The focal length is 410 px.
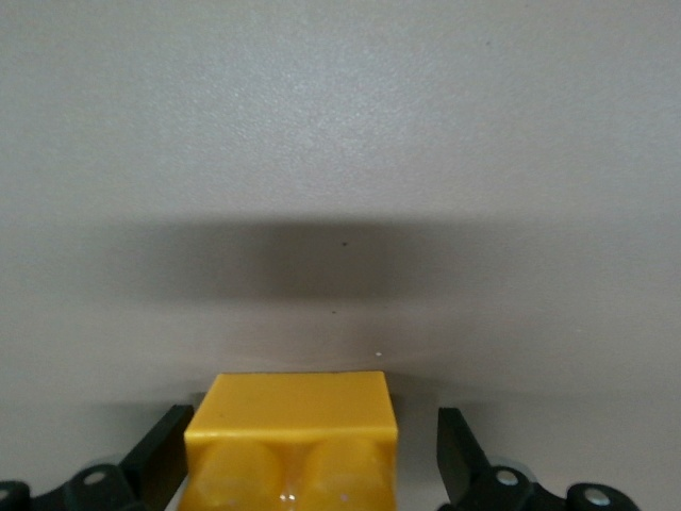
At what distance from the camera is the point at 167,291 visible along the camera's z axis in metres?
0.147

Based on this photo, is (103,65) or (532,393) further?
(532,393)

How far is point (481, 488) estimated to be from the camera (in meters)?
0.101

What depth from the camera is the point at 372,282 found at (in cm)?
15.0

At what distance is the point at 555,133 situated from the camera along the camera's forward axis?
142 mm

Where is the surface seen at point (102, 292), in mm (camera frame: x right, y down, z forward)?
(-86, 11, 146)

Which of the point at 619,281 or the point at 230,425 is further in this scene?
the point at 619,281

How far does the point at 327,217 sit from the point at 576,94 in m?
0.095

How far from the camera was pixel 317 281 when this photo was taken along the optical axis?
0.149m

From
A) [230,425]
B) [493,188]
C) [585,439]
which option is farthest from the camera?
[585,439]

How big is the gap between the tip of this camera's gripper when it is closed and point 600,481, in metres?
0.120

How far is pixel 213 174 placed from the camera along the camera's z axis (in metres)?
0.140

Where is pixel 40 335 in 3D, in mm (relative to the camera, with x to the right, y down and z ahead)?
(-110, 27, 148)

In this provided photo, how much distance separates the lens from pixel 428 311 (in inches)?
6.00

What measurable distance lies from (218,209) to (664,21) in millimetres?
162

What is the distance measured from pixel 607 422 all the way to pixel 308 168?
15.4 centimetres

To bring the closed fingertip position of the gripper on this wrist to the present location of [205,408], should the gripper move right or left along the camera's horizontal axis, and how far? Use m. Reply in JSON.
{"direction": "left", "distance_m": 0.034}

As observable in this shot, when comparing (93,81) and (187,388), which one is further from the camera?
(187,388)

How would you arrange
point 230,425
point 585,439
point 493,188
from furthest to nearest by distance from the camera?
point 585,439 → point 493,188 → point 230,425

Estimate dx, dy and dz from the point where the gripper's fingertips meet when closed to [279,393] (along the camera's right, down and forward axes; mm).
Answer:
(-12, -17, -25)

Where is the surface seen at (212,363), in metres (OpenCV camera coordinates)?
(-0.049, 0.038, 0.153)

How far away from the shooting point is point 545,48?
13.7 centimetres

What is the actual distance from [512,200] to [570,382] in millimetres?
76

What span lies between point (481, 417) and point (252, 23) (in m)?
0.164

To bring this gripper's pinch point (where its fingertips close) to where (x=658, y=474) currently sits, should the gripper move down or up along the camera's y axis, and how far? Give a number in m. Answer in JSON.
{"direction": "down", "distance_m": 0.026}

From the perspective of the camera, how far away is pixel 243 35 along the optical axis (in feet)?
0.434

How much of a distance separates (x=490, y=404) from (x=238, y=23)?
0.535ft
